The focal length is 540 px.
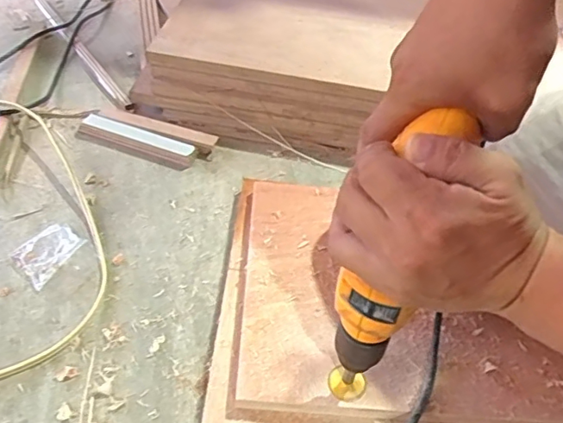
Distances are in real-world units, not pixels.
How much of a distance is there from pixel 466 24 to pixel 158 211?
0.471 m

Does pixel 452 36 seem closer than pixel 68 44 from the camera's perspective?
Yes

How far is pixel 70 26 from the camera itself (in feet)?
3.114

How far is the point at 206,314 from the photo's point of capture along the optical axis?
57.5 centimetres

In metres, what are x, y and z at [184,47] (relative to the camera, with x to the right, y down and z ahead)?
(-0.139, -0.233, 0.760)

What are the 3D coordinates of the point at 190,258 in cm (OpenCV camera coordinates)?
(-10.7, 5.5, 62.9)

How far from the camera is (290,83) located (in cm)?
75.9

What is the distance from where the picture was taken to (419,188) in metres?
0.273

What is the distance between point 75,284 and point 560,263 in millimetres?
479

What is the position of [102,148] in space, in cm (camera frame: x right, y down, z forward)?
(-25.1, -8.7, 74.3)

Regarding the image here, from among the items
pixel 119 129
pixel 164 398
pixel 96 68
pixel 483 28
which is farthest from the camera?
pixel 96 68

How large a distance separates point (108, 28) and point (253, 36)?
1.020 ft

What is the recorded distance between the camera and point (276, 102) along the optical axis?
0.769m

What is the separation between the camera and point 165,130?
0.763 metres

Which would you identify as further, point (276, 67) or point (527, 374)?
point (276, 67)

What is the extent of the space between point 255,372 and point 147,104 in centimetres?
46.4

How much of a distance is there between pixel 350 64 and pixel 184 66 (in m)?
0.243

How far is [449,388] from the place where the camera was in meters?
0.498

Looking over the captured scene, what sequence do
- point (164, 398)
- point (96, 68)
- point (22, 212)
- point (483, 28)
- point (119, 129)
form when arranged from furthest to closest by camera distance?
point (96, 68), point (119, 129), point (22, 212), point (164, 398), point (483, 28)

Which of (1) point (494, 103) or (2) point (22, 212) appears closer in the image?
(1) point (494, 103)

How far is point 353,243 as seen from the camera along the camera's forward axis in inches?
12.34

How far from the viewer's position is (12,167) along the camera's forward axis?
690 millimetres

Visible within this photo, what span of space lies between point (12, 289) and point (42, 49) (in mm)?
486
